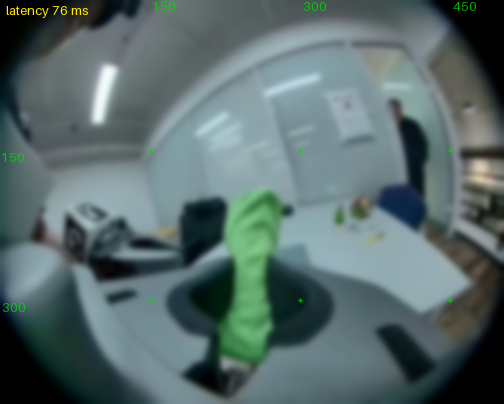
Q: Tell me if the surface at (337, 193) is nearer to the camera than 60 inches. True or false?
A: True
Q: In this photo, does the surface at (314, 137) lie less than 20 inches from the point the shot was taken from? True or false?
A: False
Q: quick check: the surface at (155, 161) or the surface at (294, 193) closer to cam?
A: The surface at (294, 193)
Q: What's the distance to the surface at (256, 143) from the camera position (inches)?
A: About 44.5 inches
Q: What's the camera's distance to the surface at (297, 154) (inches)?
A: About 39.6 inches
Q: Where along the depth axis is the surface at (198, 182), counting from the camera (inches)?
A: About 62.3 inches
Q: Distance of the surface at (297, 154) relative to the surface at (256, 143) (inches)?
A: About 16.5 inches
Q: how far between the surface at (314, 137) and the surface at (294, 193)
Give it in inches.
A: About 21.2 inches
